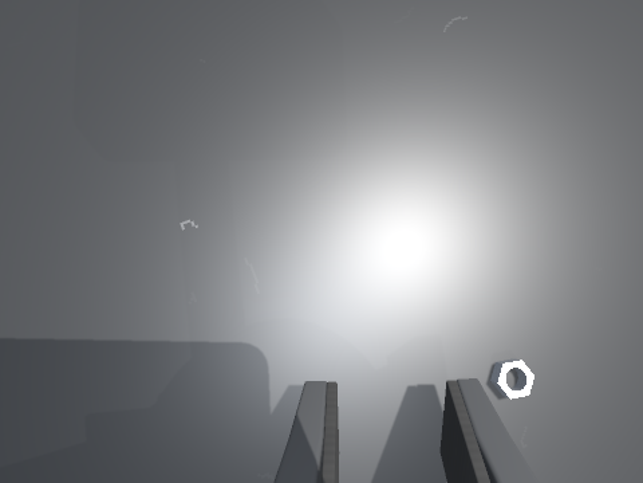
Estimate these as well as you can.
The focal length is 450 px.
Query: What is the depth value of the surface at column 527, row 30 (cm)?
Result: Depth: 14.6 centimetres.
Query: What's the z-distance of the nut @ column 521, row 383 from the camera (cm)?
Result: Estimated at 12.4 centimetres.
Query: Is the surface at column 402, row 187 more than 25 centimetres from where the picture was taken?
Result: no
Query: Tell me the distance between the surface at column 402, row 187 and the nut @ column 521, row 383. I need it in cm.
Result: roughly 6.6 centimetres
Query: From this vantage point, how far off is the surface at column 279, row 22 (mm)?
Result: Approximately 141 millimetres.
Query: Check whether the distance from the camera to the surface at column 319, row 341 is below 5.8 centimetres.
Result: no
